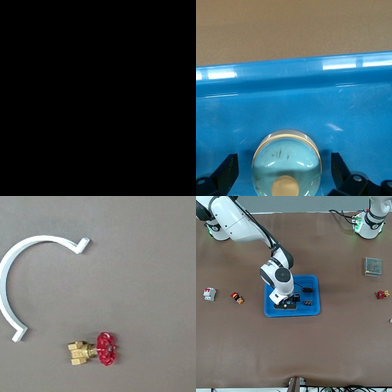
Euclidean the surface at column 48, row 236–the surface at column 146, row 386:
11.2 inches.
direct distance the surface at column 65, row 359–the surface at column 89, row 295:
4.5 inches.
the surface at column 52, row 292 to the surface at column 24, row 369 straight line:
5.4 inches.
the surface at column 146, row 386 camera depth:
24.4 inches.
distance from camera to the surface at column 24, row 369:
25.6 inches.
